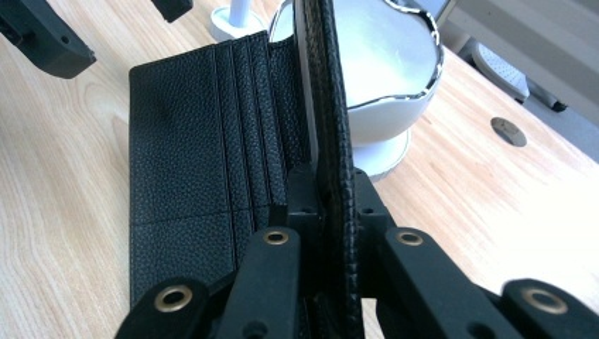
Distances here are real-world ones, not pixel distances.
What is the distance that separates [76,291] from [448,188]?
296mm

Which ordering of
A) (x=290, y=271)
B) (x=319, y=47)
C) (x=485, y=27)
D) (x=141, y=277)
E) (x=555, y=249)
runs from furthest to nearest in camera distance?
(x=485, y=27), (x=555, y=249), (x=141, y=277), (x=319, y=47), (x=290, y=271)

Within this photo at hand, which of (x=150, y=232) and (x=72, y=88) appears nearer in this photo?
(x=150, y=232)

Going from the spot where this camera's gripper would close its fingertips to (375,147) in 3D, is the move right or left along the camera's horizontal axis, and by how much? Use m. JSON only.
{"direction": "right", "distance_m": 0.060}

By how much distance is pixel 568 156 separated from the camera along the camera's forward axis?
0.39 metres

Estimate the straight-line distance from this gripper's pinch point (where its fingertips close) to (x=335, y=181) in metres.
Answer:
0.03

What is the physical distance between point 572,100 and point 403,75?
4.246 ft

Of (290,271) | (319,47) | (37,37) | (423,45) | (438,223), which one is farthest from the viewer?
(438,223)

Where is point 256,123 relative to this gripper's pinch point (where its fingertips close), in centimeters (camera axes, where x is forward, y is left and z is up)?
(5.4, 3.2, 3.1)

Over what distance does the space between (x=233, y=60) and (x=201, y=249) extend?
10.5 centimetres

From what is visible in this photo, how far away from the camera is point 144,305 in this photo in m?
0.06

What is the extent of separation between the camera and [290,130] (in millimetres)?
163

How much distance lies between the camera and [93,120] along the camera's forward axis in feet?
0.75

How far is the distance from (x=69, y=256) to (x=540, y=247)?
36.9 centimetres

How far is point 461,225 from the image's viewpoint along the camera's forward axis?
0.884ft

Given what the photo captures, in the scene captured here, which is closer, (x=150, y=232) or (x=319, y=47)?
(x=319, y=47)

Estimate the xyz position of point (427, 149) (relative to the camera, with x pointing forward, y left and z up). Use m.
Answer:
(0.318, -0.133, 0.021)

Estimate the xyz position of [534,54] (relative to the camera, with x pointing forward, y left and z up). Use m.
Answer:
(1.130, -0.874, 0.426)

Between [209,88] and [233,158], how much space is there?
4.5cm

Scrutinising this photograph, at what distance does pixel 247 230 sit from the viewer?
153mm

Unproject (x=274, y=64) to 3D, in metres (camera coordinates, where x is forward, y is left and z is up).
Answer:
(0.171, 0.013, 0.058)

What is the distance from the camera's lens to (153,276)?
160mm

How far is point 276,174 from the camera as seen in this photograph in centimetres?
15.9

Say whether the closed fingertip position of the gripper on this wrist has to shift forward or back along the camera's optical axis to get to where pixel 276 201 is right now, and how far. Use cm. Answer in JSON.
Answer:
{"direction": "forward", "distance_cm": 4.1}

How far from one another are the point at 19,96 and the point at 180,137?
0.15 meters

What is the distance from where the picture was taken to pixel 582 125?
67.61 inches
